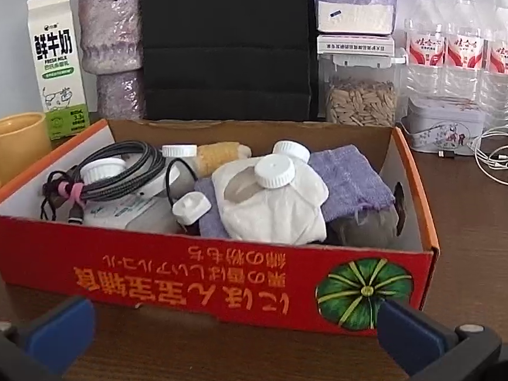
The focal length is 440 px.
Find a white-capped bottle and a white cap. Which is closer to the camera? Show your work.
White-capped bottle: at (465, 37), depth: about 54.6 cm
White cap: at (273, 169), depth: about 32.4 cm
Depths: 32.4 < 54.6
Closer: white cap
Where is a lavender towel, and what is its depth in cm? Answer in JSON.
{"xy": [354, 188], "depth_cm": 31.9}
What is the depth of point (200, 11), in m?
0.585
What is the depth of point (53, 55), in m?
0.613
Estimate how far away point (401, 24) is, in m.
0.593
